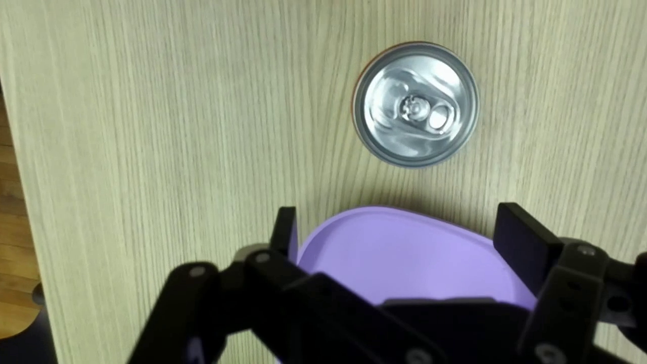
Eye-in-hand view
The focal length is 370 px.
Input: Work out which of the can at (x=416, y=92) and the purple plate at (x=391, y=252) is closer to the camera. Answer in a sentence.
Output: Of the two, the can at (x=416, y=92) and the purple plate at (x=391, y=252), the one nearest the camera is the can.
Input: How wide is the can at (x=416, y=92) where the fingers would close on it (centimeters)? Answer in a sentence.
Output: A gripper closing on the can at (x=416, y=92) needs an opening of about 5.4 centimeters.
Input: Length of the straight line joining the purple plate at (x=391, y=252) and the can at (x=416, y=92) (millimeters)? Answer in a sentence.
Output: The 3D distance between the purple plate at (x=391, y=252) and the can at (x=416, y=92) comes to 158 millimeters.
